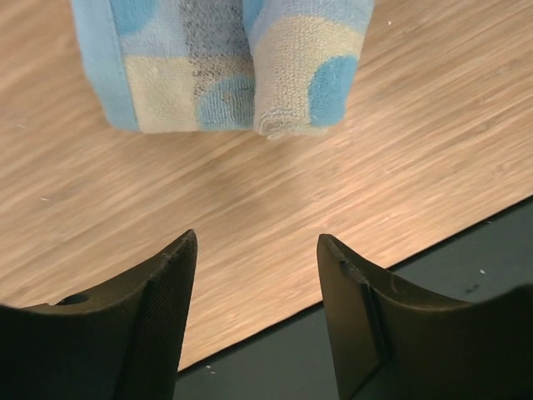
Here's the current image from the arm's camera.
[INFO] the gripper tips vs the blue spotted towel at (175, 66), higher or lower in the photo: lower
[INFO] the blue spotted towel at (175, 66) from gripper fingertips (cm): 9
